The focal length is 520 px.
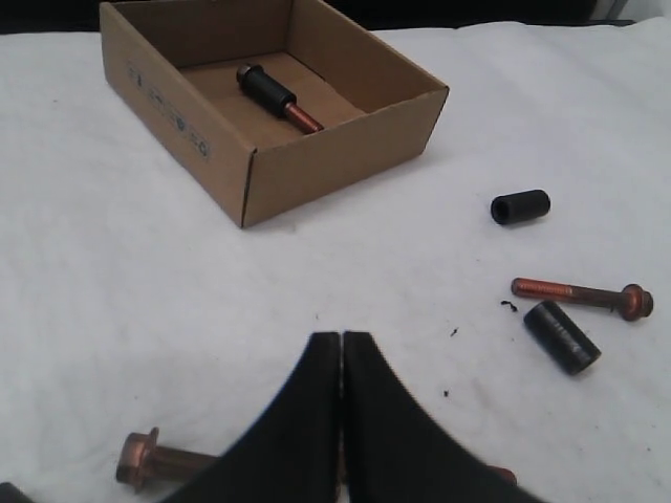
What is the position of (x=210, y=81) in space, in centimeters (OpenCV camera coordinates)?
(-8.5, -9.9, 34.9)

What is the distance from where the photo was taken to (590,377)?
0.808 feet

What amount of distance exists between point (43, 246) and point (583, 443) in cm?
24.5

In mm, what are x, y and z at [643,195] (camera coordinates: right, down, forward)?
(223, -24, 379)

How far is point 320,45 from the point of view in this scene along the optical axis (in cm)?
37.6

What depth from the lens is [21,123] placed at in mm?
278

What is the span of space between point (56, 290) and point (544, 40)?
1.761ft

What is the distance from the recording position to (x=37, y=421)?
0.176 m

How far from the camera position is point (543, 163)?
37.9cm

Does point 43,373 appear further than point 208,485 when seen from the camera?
Yes

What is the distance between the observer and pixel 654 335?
27.7 centimetres

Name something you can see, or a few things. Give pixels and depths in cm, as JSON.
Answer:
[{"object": "copper bolt", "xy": [142, 461], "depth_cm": 16.3}]

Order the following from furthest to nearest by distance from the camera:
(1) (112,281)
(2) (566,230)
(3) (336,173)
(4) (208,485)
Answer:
(2) (566,230) → (3) (336,173) → (1) (112,281) → (4) (208,485)

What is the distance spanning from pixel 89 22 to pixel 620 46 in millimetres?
562

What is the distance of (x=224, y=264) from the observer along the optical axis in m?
0.244

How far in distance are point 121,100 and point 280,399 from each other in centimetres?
27.8

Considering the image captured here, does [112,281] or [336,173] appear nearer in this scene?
[112,281]

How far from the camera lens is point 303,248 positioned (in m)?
0.263
